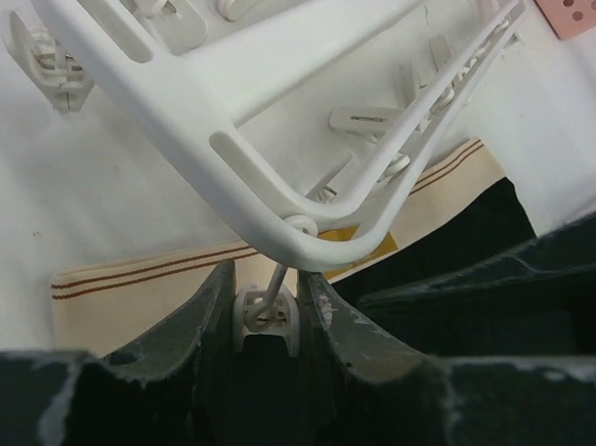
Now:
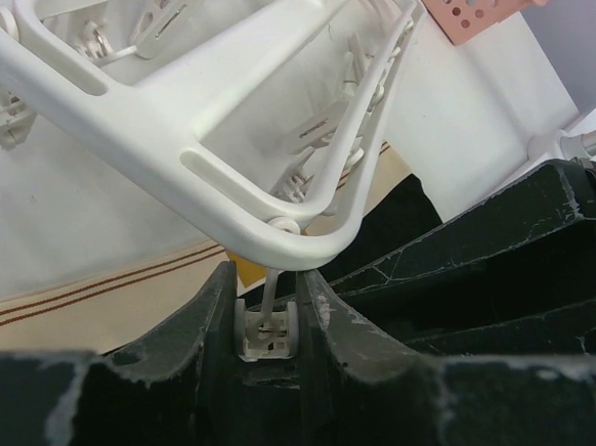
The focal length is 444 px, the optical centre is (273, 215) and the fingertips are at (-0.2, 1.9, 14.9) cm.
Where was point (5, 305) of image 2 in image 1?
[82, 275]
